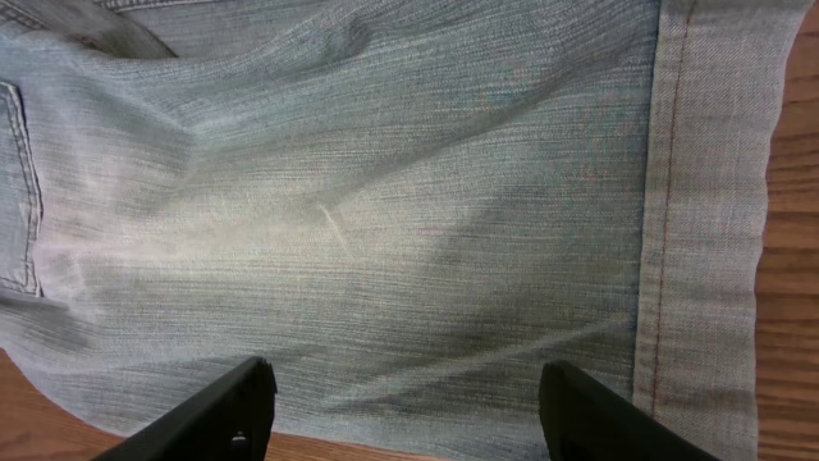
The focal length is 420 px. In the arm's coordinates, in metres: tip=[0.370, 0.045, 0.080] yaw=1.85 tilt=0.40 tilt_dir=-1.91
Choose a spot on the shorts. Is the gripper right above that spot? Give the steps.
Shorts: at (383, 192)
Going straight down, the gripper lands at: (473, 271)
Offset right in the picture: about -0.041 m
Offset up in the picture: about 0.031 m
Picture right, in the arm's axes = (cos(yaw), sin(yaw)) = (cos(1.85), sin(1.85)) = (-0.276, 0.961)
Picture up, in the arm's axes = (-sin(yaw), cos(yaw)) = (-0.961, -0.276)
Move = offset right * picture right + offset up * picture up = -0.041 * (-0.276, 0.961) + 0.031 * (-0.961, -0.276) = (-0.018, -0.048) m
New position = tip + move = (0.370, 0.045) + (-0.018, -0.048) = (0.352, -0.003) m
Distance to move = sqrt((-0.018)^2 + (-0.048)^2) = 0.051 m
Lined up (within 0.02 m)? 0.051 >= 0.02, so no
